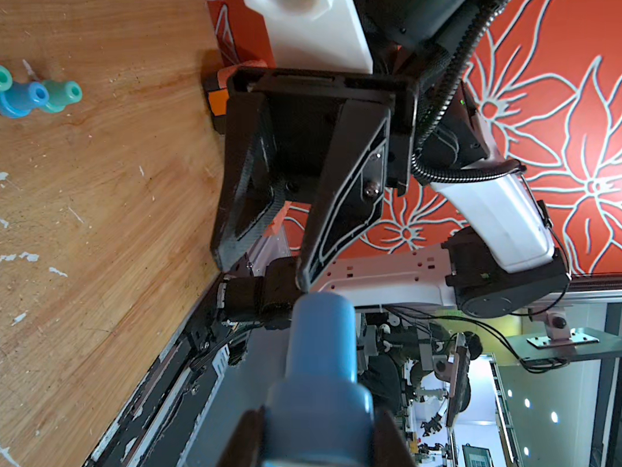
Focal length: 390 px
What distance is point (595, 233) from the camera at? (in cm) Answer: 70.5
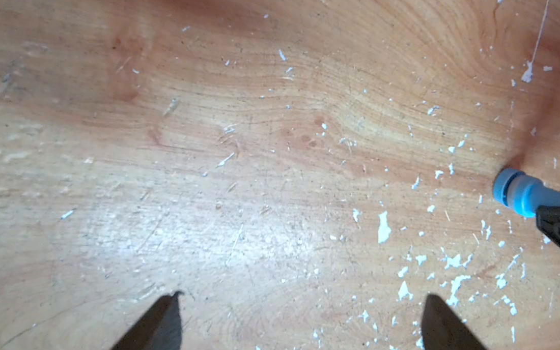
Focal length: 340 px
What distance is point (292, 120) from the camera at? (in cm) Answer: 16.8
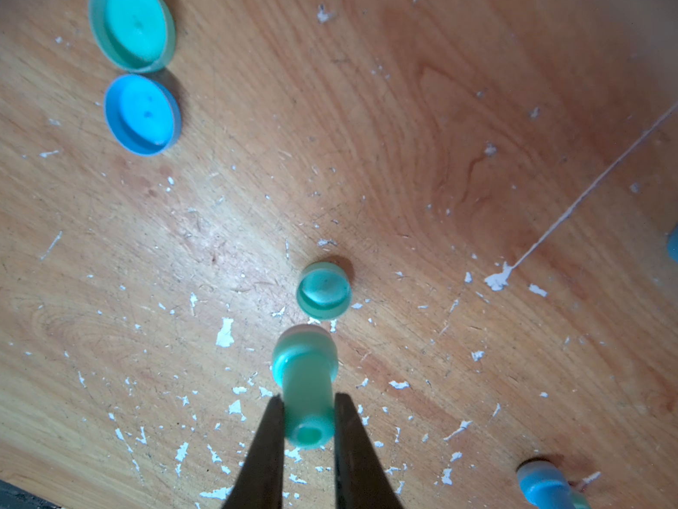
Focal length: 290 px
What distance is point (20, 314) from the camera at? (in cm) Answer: 14.3
